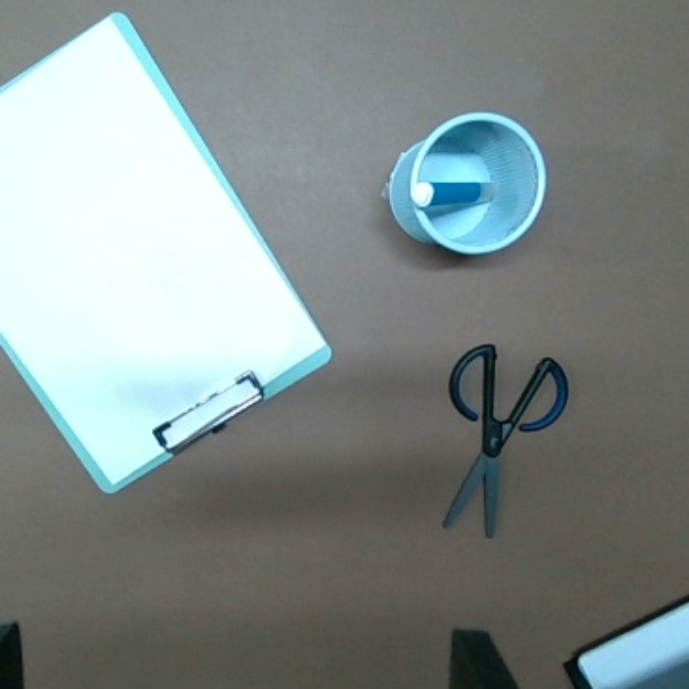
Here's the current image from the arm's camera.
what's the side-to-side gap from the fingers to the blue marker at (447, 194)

right 12.2 centimetres

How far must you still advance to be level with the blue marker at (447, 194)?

35.7 centimetres

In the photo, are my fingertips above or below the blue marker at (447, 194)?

below

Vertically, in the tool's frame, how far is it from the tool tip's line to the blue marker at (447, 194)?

up 14.9 centimetres

